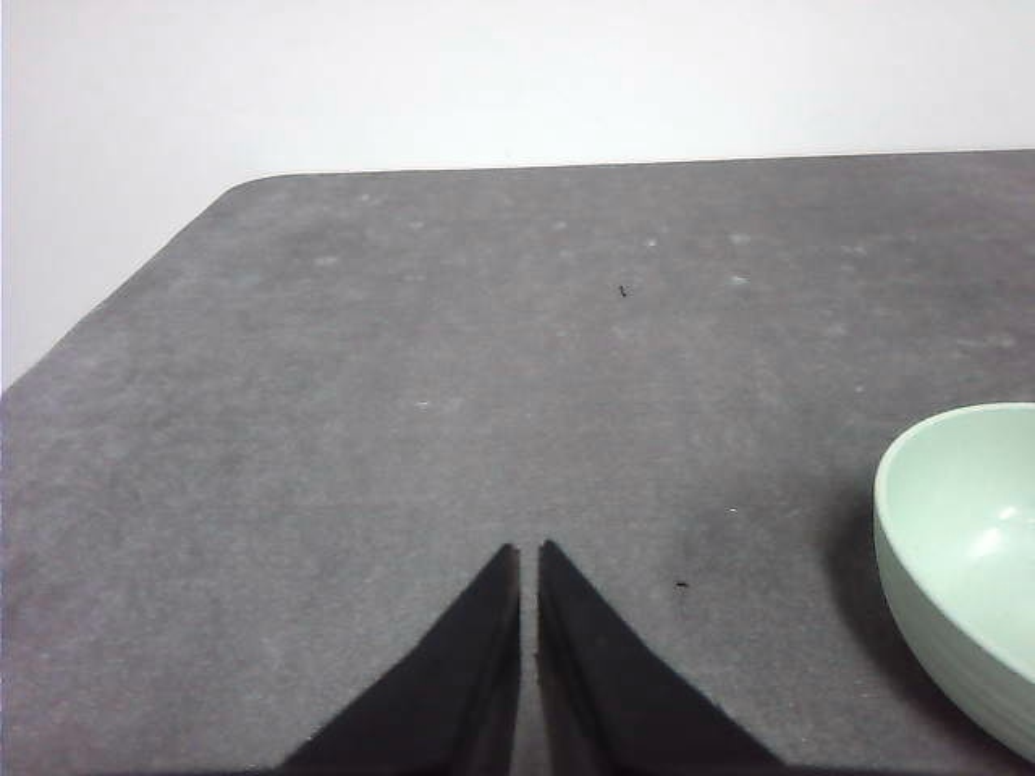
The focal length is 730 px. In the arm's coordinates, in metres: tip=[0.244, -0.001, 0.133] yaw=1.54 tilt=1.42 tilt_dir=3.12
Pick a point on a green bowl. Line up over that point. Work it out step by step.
Green bowl: pixel (971, 558)
Where the gripper would land: below the picture
Error right in the picture ≈ 0.154 m
Error up in the picture ≈ 0.110 m
Picture right, in the arm's axes = (cos(yaw), sin(yaw)) = (cos(1.54), sin(1.54)) = (0.031, 1.000)
Picture up, in the arm's axes = (-sin(yaw), cos(yaw)) = (-1.000, 0.031)
Move = error right × picture right + error up × picture up = 0.154 × (0.031, 1.000) + 0.110 × (-1.000, 0.031) = (-0.105, 0.157) m
New position = tip + move = (0.244, -0.001) + (-0.105, 0.157) = (0.139, 0.156) m
Length of the move = √((-0.105)² + 0.157²) = 0.189 m
Lined up before the move (within 0.02 m)? 0.189 ≥ 0.02, so no
